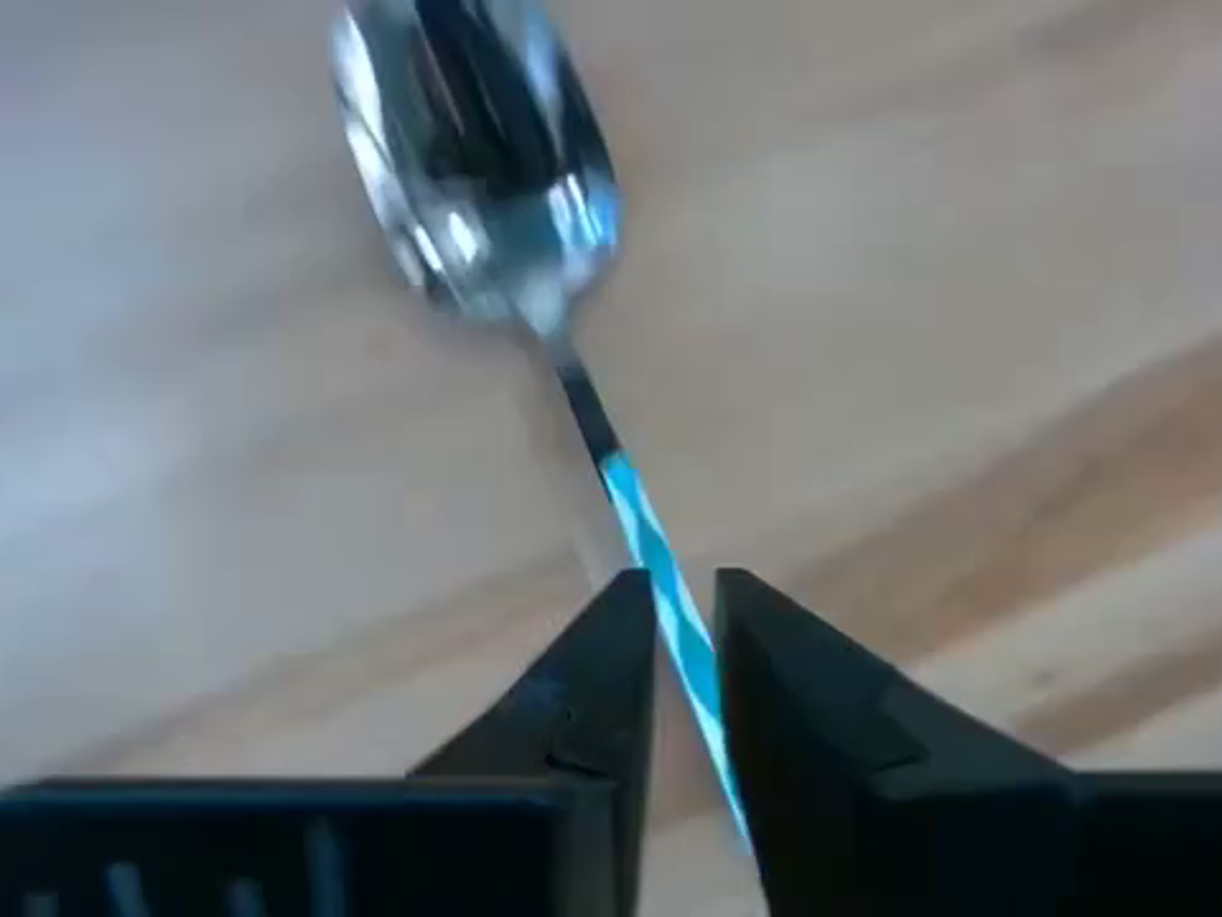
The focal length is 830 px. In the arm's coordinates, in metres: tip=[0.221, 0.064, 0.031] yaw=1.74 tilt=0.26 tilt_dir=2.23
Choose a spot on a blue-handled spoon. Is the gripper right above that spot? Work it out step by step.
Blue-handled spoon: pixel (474, 156)
Going straight down, the gripper lands at: (619, 522)
Offset right in the image ≈ -0.023 m
Offset up in the image ≈ 0.060 m
Image right, in the arm's axes = (cos(yaw), sin(yaw)) = (cos(1.74), sin(1.74)) = (-0.168, 0.986)
Image up, in the arm's axes = (-sin(yaw), cos(yaw)) = (-0.986, -0.168)
Move = offset right × image right + offset up × image up = -0.023 × (-0.168, 0.986) + 0.060 × (-0.986, -0.168) = (-0.055, -0.033) m
Target = tip + move = (0.221, 0.064) + (-0.055, -0.033) = (0.166, 0.031) m
Length of the move = √((-0.055)² + (-0.033)²) = 0.064 m
Lined up (within 0.02 m)? 0.064 ≥ 0.02, so no
